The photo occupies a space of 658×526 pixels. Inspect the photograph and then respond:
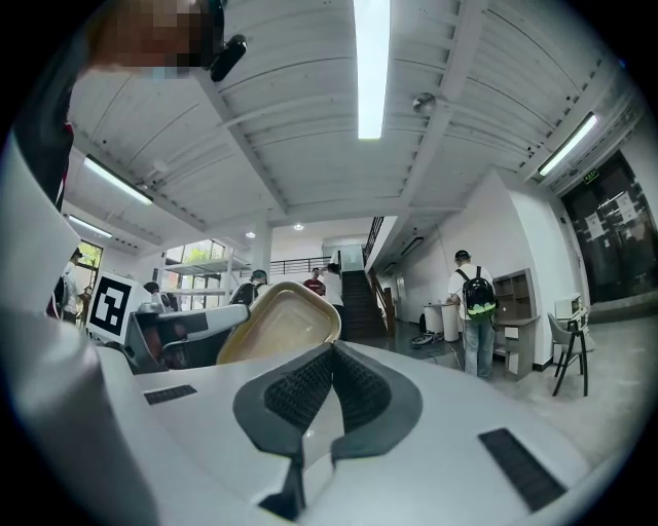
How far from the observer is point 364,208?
253.0 centimetres

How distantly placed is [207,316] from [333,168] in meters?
2.283

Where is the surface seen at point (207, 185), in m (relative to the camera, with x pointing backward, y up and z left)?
(-1.894, 1.229, 1.939)

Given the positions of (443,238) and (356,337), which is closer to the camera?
(443,238)

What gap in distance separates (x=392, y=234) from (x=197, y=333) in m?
3.757

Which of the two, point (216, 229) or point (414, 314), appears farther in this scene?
point (414, 314)

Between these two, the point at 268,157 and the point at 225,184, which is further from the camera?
the point at 225,184

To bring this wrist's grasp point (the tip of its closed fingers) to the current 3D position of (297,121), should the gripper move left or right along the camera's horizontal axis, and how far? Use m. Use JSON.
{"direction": "left", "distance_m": 0.350}

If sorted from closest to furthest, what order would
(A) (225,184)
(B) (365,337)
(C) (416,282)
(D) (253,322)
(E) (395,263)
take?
(D) (253,322), (A) (225,184), (B) (365,337), (C) (416,282), (E) (395,263)

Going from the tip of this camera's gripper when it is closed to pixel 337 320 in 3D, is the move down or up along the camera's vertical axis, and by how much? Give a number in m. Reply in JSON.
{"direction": "down", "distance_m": 0.023}

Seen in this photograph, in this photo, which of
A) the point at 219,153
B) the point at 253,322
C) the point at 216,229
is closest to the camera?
the point at 253,322

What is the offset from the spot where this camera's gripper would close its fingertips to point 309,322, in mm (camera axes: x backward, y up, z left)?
(-102, -28, 23)

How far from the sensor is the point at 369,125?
1.002m

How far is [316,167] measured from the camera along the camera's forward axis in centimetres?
192.0

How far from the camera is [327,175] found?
205.5cm

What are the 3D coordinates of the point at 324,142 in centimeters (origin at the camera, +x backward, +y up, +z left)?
(-154.7, 142.4, 8.7)

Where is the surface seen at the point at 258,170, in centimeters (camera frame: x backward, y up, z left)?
(-169.9, 119.8, 92.9)

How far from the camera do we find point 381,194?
249.4 cm

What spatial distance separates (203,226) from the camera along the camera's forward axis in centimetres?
285.0

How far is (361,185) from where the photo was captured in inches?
90.13

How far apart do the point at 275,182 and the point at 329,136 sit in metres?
1.056

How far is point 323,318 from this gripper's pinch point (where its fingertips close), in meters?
0.108

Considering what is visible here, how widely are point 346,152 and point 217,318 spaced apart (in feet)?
7.071

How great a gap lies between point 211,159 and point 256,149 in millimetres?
654

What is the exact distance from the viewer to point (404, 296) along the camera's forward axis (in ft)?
18.870

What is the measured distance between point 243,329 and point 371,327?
475.5 centimetres

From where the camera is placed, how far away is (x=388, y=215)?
2.658 meters
